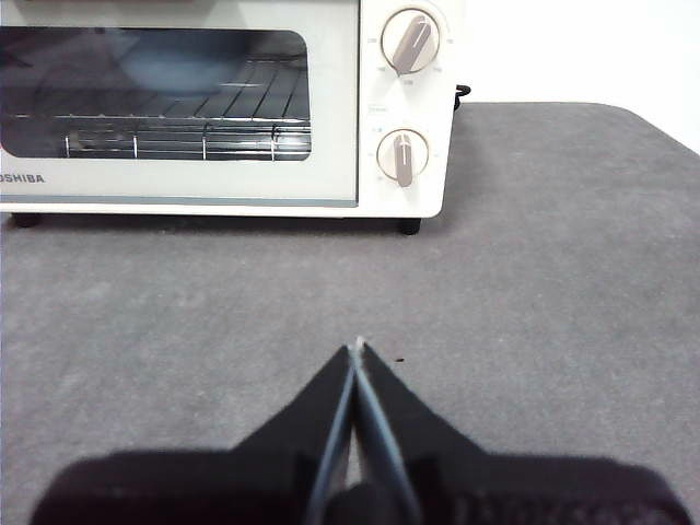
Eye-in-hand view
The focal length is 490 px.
Query: Does pixel x=664, y=253 or pixel x=116, y=341 sit farther from the camera?
Result: pixel x=664, y=253
Query: Which is further into the scene, pixel x=582, y=238 or pixel x=546, y=112?
Result: pixel x=546, y=112
Query: Is distance camera to pixel x=427, y=33 smaller than 10 cm?
Result: No
Query: closer one? pixel x=642, y=65 / pixel x=112, y=154
Result: pixel x=112, y=154
Query: What is the direct line distance between pixel x=664, y=253 and pixel x=546, y=112 (centimeters)? Roughly is fine. Number only.
Result: 36
Query: How far is pixel x=427, y=33 from pixel x=112, y=154 (centimeters)? Roughly is fine. Number only.
Result: 24
Query: Roughly how far is pixel x=642, y=65 from pixel x=116, y=341 in the actual scene (centimeters)? Roughly is fine. Number only.
Result: 76
